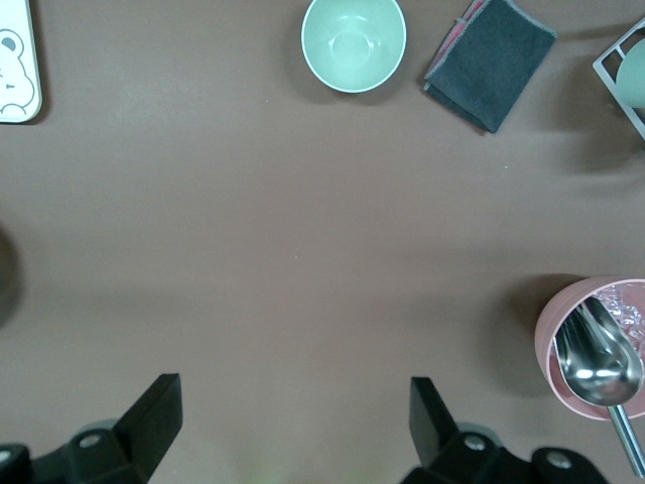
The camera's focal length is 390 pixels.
distance camera the metal spoon at (601, 364)
Report lengths in centimetres.
51.3 centimetres
I'd like to know how much farther the surface at (567, 259) is than the surface at (390, 57) from where the camera is. Report lengths in centimetres.
9.4 centimetres
distance the metal spoon at (601, 364) and the surface at (86, 143)
Report lengths in centimetres.
74.4 centimetres
Which is closer: the surface at (358, 377), the surface at (541, 106)?
the surface at (541, 106)
How far off is the surface at (276, 201) from whoever took this picture? Report lengths in centimetres.
53.3 centimetres
30 centimetres — is the surface at (86, 143) closer than that to the camera? Reply YES or NO.
NO
